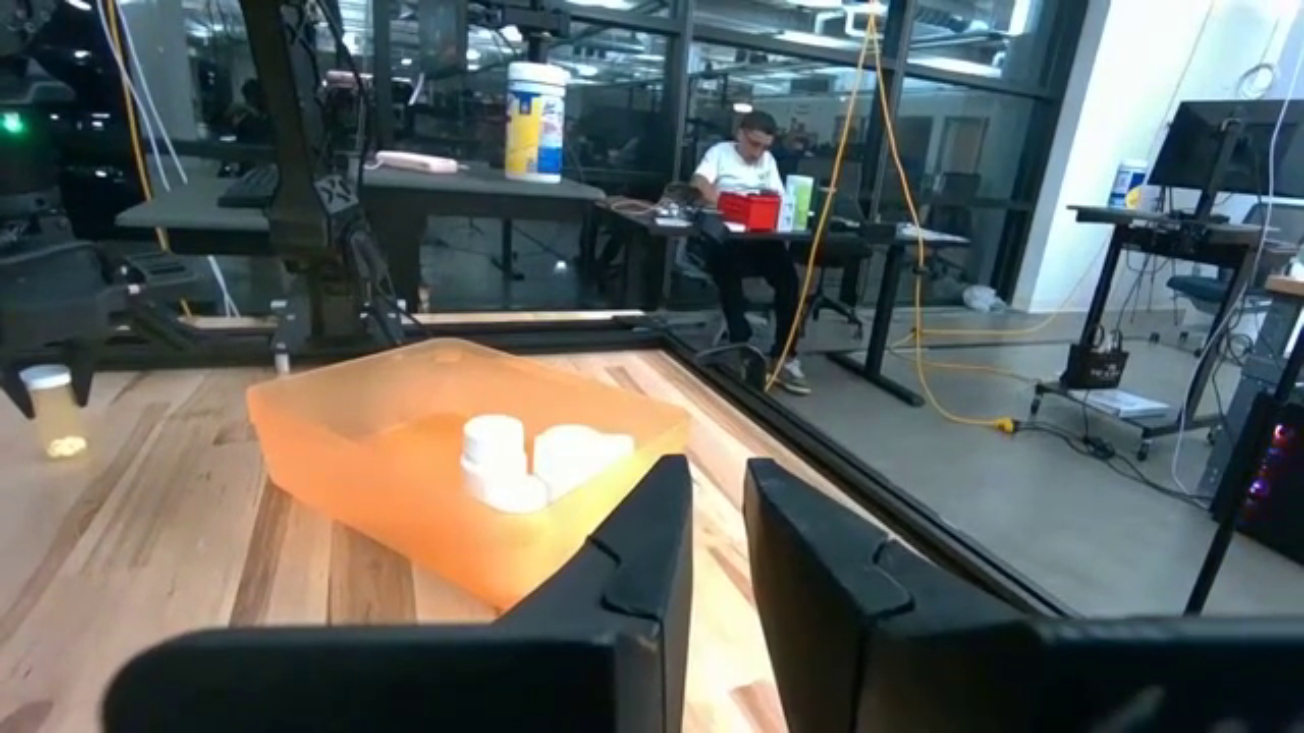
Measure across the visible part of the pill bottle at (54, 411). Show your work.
Physical span ~ 6.6 cm
Opposite edges: (42, 365), (67, 456)
Apparent span = sqrt((67 - 42)**2 + (456 - 365)**2) = 94 px
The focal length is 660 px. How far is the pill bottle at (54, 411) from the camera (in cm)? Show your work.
Depth = focal length * physical span / apparent span = 660 * 6.6 / 94 = 46.3 cm
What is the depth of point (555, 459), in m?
0.428
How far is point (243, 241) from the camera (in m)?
1.040
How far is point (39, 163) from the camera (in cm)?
39.2
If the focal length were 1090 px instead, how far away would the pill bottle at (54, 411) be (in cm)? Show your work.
Depth = focal length * physical span / apparent span = 1090 * 6.6 / 94 = 76.5 cm
